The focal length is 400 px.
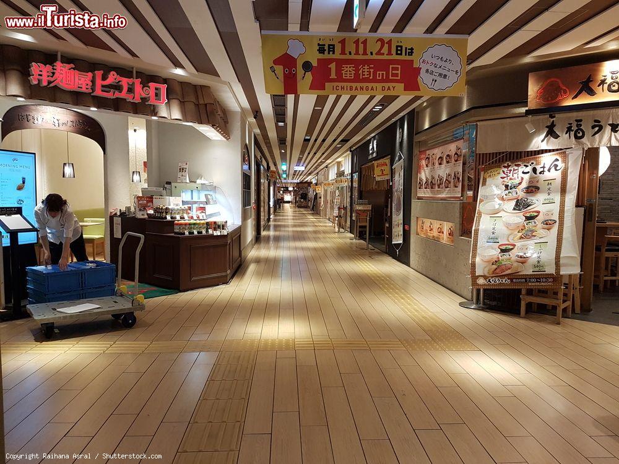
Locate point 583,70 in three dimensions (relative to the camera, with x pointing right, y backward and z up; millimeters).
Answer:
(3392, -4969, 2005)

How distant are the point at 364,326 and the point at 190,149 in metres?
5.78

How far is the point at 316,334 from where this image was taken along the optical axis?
179 inches

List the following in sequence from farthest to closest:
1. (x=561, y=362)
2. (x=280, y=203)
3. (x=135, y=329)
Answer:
(x=280, y=203) → (x=135, y=329) → (x=561, y=362)

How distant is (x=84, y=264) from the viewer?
5340 millimetres

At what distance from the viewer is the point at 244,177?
32.0 ft

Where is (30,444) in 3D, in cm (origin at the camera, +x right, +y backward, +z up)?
(-174, -250, -132)

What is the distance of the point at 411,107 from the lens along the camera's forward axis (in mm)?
8227

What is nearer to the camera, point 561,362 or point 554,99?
point 561,362

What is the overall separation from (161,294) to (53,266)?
1.56 meters

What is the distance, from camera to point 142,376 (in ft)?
11.3

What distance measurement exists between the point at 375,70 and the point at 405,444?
10.7ft

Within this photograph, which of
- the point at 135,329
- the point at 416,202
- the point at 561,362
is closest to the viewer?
the point at 561,362

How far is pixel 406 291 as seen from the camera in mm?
6680

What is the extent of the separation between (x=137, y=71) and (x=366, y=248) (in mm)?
8140

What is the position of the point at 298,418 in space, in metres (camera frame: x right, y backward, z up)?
(-0.08, -2.83, -1.32)

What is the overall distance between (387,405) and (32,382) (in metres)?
2.88

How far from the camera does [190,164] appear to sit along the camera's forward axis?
8602mm

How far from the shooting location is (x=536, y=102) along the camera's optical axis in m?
5.17

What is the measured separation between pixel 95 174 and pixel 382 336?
904cm

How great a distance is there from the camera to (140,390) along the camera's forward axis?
3197mm

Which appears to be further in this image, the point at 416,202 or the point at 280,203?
the point at 280,203

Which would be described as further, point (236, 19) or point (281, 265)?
point (281, 265)
